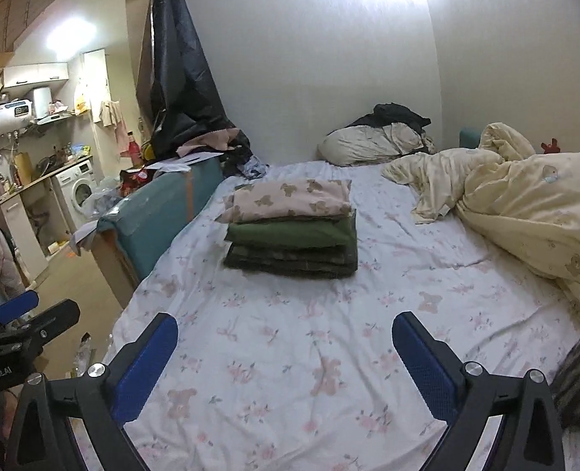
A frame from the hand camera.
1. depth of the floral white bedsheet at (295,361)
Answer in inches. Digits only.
16.0
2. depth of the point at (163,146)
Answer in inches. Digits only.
40.6
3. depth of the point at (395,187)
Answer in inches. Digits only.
42.2
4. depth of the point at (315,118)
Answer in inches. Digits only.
59.2
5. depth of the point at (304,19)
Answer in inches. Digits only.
46.6
